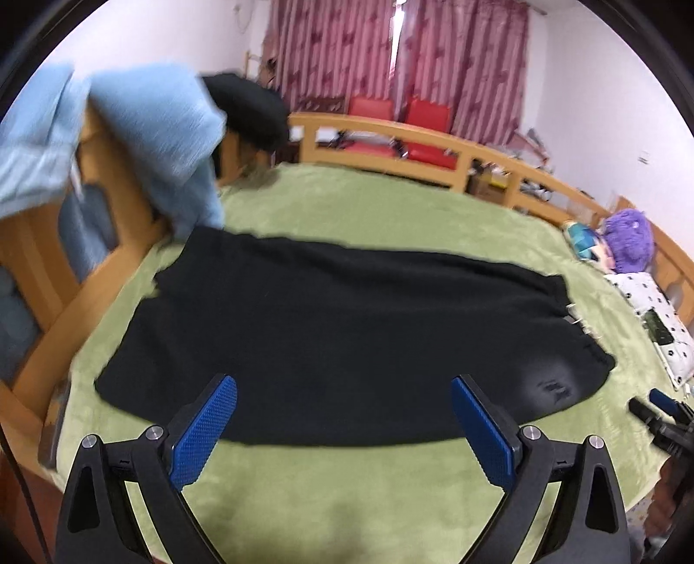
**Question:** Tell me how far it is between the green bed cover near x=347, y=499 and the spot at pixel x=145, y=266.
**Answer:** Around 555 millimeters

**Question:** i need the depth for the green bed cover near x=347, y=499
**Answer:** Around 219 millimeters

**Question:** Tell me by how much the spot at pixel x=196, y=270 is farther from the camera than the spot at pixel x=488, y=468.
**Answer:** Around 375 millimeters

